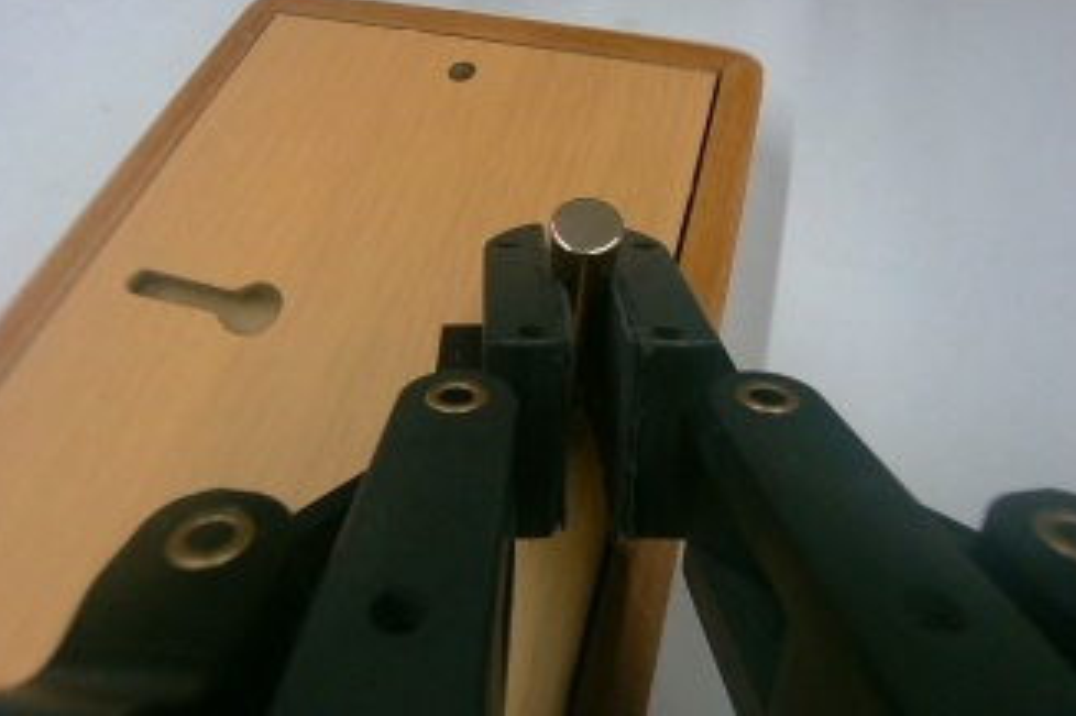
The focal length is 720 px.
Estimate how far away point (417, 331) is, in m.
0.120
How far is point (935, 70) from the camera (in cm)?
17.5
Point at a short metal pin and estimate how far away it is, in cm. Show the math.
Pixel: (585, 229)
Endpoints: (585, 199), (585, 321)
Size in pixels = 321 - 199 = 122 px
Physical size ~ 1.6 cm
Distance = focal length * physical size / size in pixels = 720 * 1.6 / 122 = 9.4 cm
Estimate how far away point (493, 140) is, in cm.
14.2
